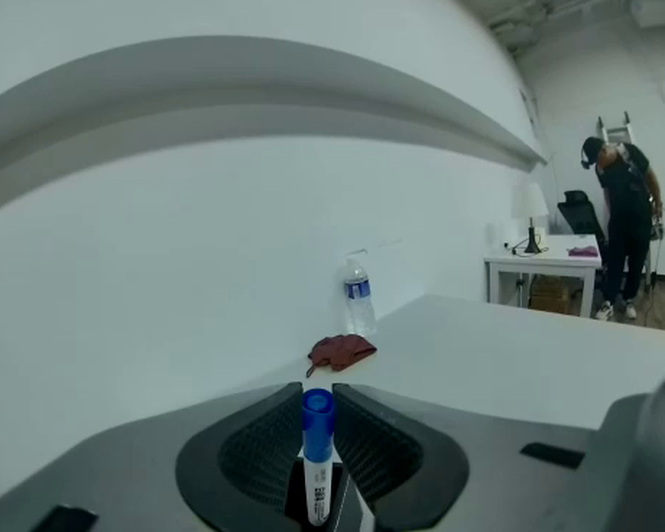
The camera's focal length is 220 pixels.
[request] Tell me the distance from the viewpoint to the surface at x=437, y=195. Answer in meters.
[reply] 0.791 m
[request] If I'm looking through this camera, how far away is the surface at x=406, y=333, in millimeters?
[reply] 533 mm
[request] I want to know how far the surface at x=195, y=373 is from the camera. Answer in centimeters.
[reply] 37.2 cm
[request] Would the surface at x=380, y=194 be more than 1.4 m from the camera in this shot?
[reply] No
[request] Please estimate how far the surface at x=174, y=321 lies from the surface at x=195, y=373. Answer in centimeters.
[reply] 12.3 cm
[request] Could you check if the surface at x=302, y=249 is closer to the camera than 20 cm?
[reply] No
